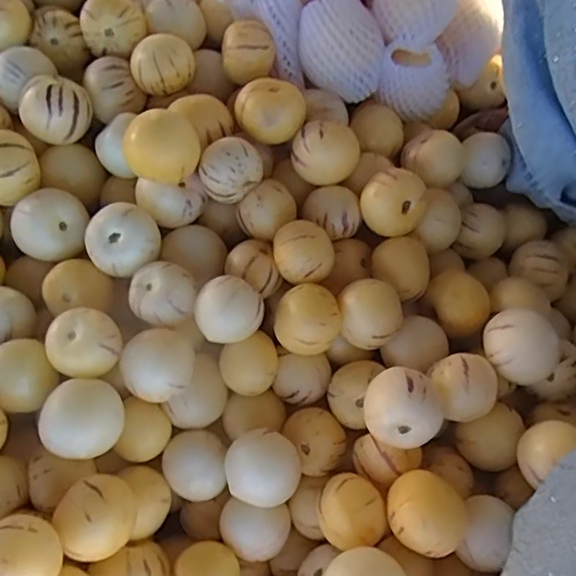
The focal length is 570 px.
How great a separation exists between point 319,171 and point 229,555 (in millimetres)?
318

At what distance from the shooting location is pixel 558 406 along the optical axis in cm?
47.7

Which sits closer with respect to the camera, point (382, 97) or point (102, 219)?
point (102, 219)

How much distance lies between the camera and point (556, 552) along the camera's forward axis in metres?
0.320

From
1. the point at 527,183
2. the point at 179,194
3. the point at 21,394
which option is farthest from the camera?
the point at 527,183

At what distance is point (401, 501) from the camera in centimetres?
40.5

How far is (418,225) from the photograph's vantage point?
490 millimetres

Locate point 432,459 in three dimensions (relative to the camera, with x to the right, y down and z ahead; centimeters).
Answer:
(11.7, 13.8, 46.2)

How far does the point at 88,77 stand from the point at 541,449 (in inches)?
18.84

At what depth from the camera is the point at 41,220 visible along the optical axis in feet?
1.492

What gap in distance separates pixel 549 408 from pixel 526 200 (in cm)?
19.9

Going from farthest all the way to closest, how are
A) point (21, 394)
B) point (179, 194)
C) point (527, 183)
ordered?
point (527, 183)
point (179, 194)
point (21, 394)

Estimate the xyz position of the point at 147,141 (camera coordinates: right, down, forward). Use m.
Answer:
(-0.106, -0.111, 0.433)

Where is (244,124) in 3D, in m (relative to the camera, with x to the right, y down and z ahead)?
(-0.037, -0.139, 0.487)

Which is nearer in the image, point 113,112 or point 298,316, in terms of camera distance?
point 298,316

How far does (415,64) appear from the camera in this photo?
509 mm

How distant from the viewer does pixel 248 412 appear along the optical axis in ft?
1.539

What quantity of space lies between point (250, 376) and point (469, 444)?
18.4 cm

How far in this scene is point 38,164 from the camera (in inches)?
18.78

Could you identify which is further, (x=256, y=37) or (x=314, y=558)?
(x=256, y=37)

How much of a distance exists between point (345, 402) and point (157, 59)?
12.88 inches

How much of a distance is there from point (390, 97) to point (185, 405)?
0.333 metres

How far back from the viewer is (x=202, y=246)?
49.0 centimetres
